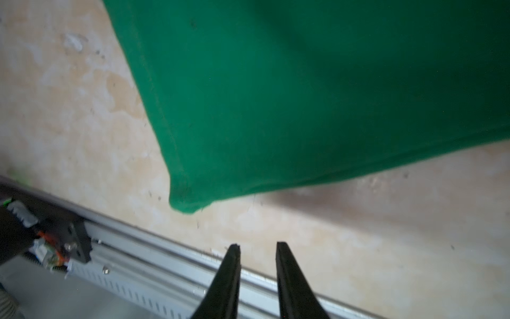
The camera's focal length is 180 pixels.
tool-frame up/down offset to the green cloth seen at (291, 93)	72 mm up
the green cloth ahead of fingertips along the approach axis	40 mm
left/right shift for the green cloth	20 mm to the right
